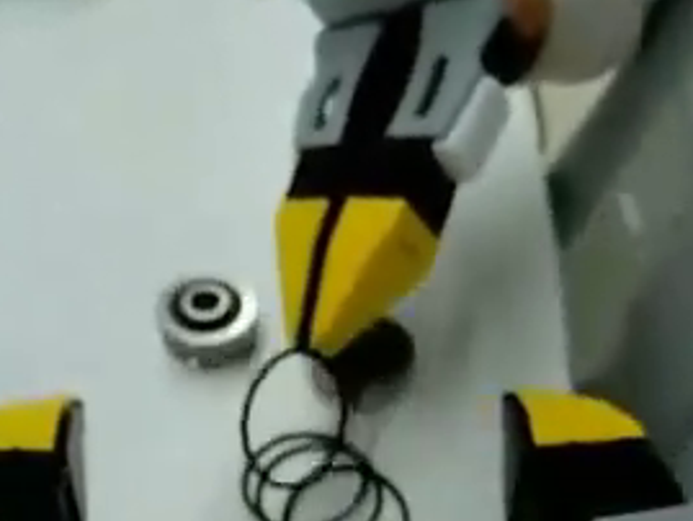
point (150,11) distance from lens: 55.8 centimeters
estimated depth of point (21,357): 20.6 centimeters
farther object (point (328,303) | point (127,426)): Point (127,426)
